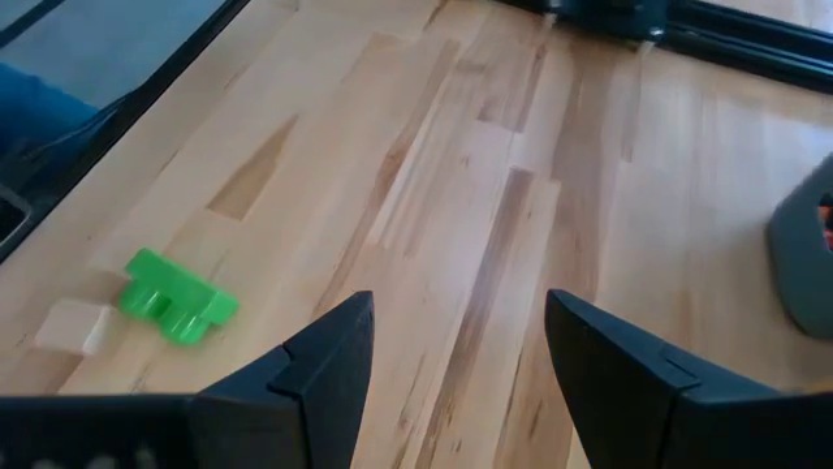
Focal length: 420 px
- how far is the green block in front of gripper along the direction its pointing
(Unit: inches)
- The green block: 5.3 in.
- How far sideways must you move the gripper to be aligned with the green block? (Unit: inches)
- From here, 6.7 in to the left.
